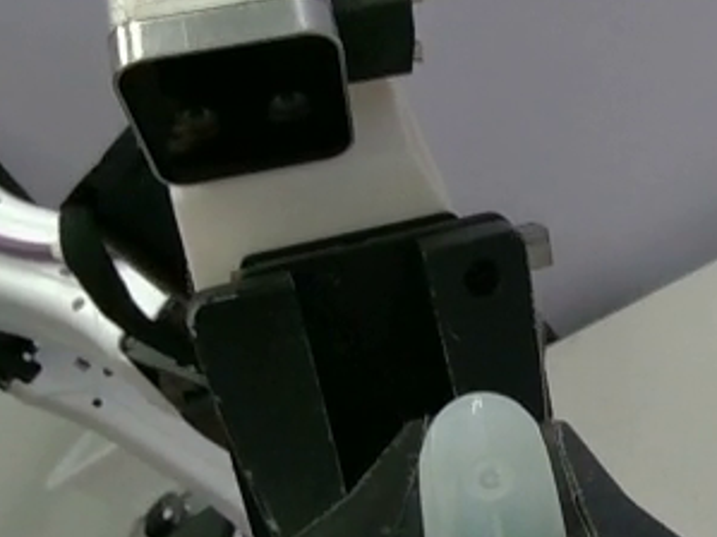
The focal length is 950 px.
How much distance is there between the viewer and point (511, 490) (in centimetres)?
9.6

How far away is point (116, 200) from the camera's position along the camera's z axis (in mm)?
265

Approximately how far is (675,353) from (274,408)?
0.552 meters

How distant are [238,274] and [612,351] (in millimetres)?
579

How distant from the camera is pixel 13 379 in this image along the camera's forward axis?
0.517 m

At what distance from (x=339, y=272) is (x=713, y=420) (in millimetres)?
482

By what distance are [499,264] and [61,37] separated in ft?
2.108

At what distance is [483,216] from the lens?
19.9 cm

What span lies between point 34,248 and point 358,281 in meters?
0.264

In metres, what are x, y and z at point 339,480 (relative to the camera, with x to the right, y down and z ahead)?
(-0.003, 0.041, 0.184)

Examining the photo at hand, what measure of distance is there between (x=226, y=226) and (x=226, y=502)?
1.286 feet

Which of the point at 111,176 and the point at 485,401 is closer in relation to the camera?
the point at 485,401

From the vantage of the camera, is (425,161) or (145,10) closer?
(145,10)

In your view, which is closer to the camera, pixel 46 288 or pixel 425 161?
pixel 425 161

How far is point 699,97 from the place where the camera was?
68.5 centimetres

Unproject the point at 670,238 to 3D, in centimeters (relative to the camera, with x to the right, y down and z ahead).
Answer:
(26.5, -2.6, 77.4)

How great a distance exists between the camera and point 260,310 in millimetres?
186

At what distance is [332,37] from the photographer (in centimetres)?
17.5

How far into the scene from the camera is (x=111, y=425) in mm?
533

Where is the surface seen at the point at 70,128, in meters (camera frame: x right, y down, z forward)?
(-0.226, -0.112, 0.792)

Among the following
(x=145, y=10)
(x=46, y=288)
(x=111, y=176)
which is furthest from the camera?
(x=46, y=288)

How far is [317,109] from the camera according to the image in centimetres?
19.0

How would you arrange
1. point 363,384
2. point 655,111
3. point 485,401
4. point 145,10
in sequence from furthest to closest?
point 655,111, point 363,384, point 145,10, point 485,401
